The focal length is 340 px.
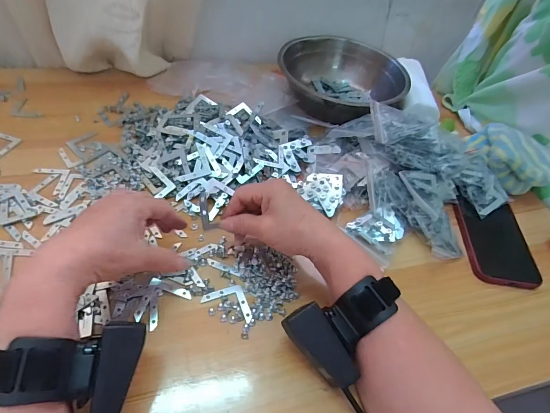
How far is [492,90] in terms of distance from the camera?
21.09 inches

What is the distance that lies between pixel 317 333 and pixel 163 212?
173 mm

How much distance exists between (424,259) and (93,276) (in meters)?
0.341

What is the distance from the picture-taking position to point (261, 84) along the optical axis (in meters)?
0.597

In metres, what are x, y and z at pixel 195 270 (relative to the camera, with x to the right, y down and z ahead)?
(-0.083, 0.067, 0.352)

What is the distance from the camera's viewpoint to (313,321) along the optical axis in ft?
0.933

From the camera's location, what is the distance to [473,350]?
1.181 ft

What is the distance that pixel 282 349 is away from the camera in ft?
1.021

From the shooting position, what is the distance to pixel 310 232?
301mm

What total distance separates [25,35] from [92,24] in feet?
0.445

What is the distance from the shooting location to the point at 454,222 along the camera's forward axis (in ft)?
1.469

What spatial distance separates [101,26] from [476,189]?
0.554 meters

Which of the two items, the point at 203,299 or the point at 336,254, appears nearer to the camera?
the point at 336,254

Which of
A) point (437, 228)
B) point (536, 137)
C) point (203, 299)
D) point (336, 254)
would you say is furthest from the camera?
point (536, 137)

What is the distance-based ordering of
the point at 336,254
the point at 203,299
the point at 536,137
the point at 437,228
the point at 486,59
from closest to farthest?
the point at 336,254, the point at 203,299, the point at 437,228, the point at 536,137, the point at 486,59

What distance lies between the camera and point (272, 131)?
504 millimetres

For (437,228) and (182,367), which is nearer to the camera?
(182,367)

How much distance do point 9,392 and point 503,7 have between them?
28.07 inches

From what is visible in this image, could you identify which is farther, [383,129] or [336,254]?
[383,129]

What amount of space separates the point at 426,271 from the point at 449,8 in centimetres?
60.7

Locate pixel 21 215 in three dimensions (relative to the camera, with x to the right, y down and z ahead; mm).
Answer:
(-282, 10, 374)

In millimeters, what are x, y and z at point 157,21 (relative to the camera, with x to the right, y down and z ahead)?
(-194, -307, 558)

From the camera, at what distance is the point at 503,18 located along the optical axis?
1.708 feet
